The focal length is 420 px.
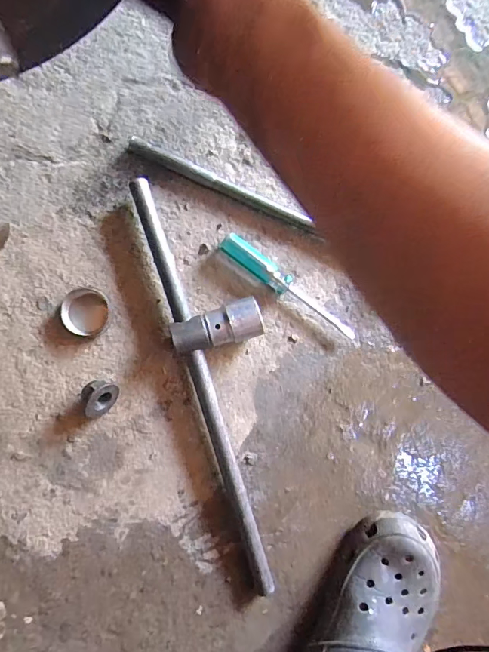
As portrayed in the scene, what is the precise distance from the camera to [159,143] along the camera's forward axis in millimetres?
469

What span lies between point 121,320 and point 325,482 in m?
0.294

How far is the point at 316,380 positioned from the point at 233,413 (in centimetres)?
10.2

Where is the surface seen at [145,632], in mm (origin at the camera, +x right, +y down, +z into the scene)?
(-106, 326, 448)

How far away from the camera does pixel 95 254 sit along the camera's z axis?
0.455m

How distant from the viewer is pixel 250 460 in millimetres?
471

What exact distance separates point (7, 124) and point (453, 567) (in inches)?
28.01

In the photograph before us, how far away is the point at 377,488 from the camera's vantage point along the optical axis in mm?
491

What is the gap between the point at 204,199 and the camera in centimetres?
47.4

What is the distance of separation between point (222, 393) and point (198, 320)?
0.092 metres

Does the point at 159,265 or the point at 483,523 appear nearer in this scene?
the point at 159,265

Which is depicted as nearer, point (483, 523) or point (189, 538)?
point (189, 538)

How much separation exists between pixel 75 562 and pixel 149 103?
503 mm

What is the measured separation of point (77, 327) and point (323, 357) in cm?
27.4

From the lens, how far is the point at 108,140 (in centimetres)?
46.2

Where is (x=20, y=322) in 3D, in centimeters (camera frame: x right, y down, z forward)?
(-23.5, -0.4, 44.3)

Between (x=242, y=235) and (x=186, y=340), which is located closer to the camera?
(x=186, y=340)

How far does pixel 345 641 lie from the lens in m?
0.417

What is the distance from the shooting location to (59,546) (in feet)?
1.440

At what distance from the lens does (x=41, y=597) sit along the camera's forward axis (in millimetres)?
436

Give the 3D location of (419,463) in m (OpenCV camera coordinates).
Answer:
(0.205, 0.161, 0.493)
